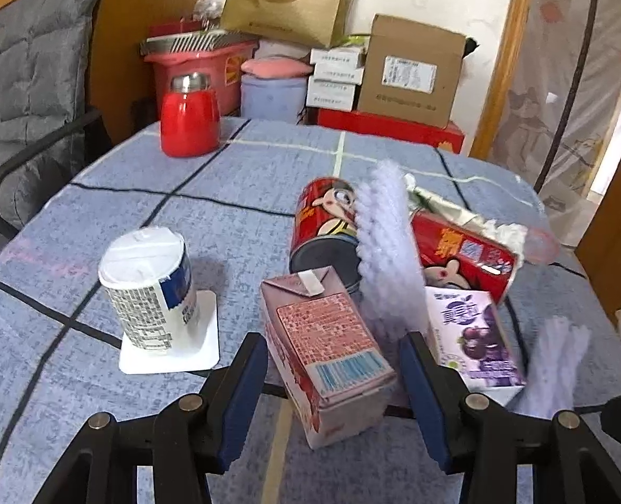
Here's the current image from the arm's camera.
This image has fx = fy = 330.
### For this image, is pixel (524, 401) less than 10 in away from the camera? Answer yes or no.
yes

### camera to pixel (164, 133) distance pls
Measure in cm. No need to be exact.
36 cm

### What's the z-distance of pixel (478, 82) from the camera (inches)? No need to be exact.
31 in

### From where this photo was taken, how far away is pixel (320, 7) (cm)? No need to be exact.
59 cm

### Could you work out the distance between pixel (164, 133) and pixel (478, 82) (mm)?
878 mm

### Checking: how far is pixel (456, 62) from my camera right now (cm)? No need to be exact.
65 cm

